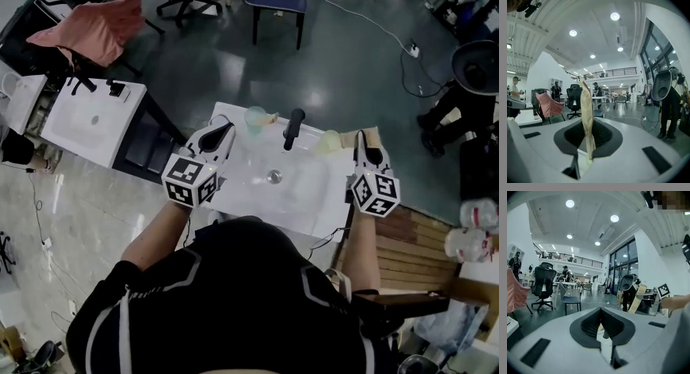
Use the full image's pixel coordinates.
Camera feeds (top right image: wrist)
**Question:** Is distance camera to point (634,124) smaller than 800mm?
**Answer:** no

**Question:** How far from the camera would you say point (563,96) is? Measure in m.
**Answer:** The depth is 3.36m.

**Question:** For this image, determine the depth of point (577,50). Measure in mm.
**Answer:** That's 4614mm.

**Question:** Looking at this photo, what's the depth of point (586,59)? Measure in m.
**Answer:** Roughly 6.10m.

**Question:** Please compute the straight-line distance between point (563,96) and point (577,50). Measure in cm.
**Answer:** Straight line: 498cm.

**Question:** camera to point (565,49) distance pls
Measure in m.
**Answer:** 4.20m.

